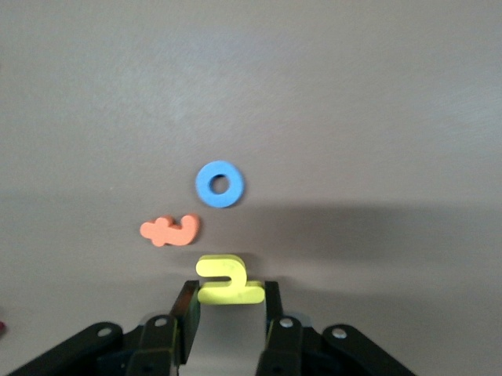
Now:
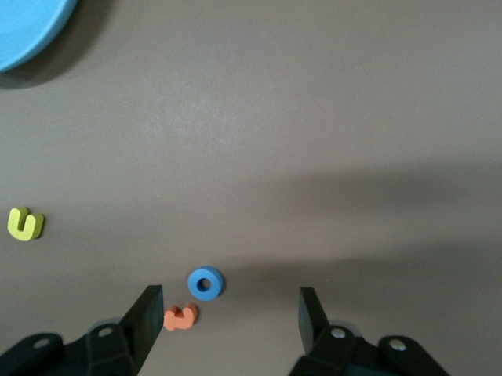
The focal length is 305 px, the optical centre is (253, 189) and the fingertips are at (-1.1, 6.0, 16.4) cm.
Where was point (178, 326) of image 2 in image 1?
[171, 240]
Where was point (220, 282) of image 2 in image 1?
[242, 182]
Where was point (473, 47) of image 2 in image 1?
out of view
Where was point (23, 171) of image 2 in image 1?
out of view
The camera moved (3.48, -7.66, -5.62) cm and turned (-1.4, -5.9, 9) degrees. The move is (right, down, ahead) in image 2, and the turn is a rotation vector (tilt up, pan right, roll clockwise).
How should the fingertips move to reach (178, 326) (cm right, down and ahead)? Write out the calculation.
Match in image 1: (171, 240)
Lens distortion: small
With the camera's turn undone = (171, 240) rotated by (1.4, 5.9, -9) degrees = (212, 241)
Shift in y = 241 - 326 = -85 px
Pixels from centre = 241 - 189 = 52 px
Depth = (focal length * move down - pixels from centre * move ahead) / shift = (305 * (-7.66) - 52 * (-5.62)) / (-85) = (-2336.3 - (-292.24)) / (-85) = -2044.06 / (-85) = 24.0 cm
Right of the camera ≈ -6.0 cm
Down from the camera ≈ 11.0 cm
From the fingertips = (right, down, depth) - fingertips = (-6.0, 11.0, 24.0) - (-1.1, 6.0, 16.4) = (-4.9, 5.0, 7.6) cm
If I closed now, would that point be between the fingertips? no
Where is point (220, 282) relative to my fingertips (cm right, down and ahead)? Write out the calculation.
Match in image 1: (242, 182)
Lens distortion: small
With the camera's turn undone = (242, 182) rotated by (1.4, 5.9, -9) degrees = (272, 174)
Shift in y = 174 - 282 = -108 px
Pixels from centre = 174 - 189 = -15 px
Depth = (focal length * move down - pixels from centre * move ahead) / shift = (305 * (-7.66) - (-15) * (-5.62)) / (-108) = (-2336.3 - 84.3) / (-108) = -2420.6 / (-108) = 22.4 cm
Right of the camera = (x - centre x) * depth / focal length = (220 - 253) * 22.4 / 305 = -2.4 cm
Down from the camera = (y - centre y) * depth / focal length = (282 - 189) * 22.4 / 305 = 6.8 cm
From the fingertips = (right, down, depth) - fingertips = (-2.4, 6.8, 22.4) - (-1.1, 6.0, 16.4) = (-1.3, 0.8, 6.0) cm
If I closed now, would that point be between the fingertips? no
